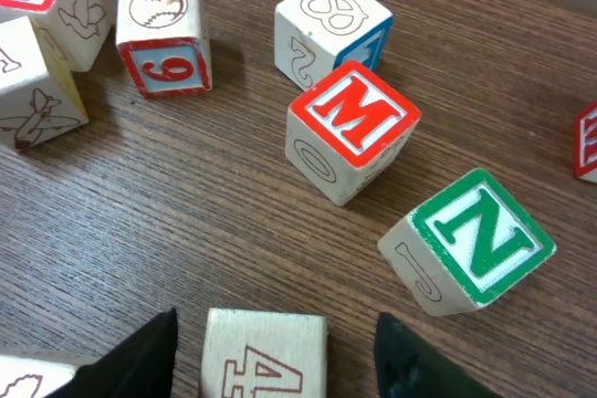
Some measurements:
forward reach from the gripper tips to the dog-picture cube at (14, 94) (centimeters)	4.5
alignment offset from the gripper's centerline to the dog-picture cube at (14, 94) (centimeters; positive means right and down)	[-8.4, -5.4]
